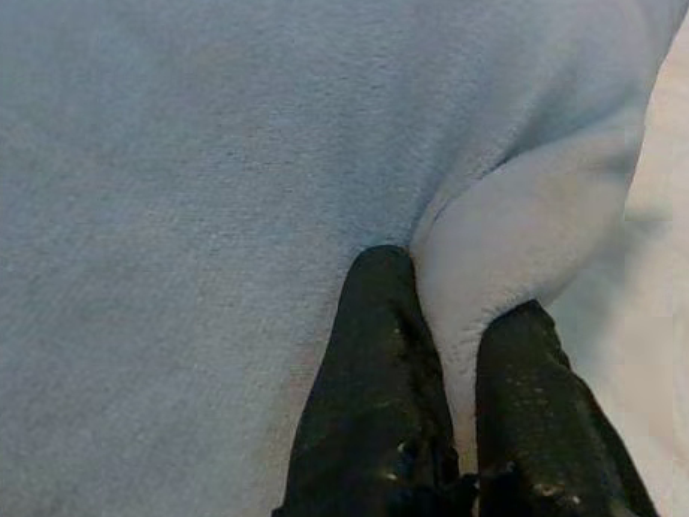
**From where this photo was taken, how far away is the surface at (x=295, y=362)? Use m.**
around 0.09m

**How far is the pillow seen at (x=175, y=154) from where the picture was taken? Use m.**
around 0.10m

**Distance of the surface at (x=529, y=499) from the lens? Use m.**
around 0.06m

**How far does the surface at (x=208, y=197) lie from the point of view of this shot? Use m.**
around 0.10m

**What's the depth of the surface at (x=51, y=75) in this frame? Use m.**
around 0.10m

**How far from the camera would you say the surface at (x=625, y=123) is? Use m.**
around 0.11m

**Find the depth of the surface at (x=17, y=175). Use m.**
around 0.10m

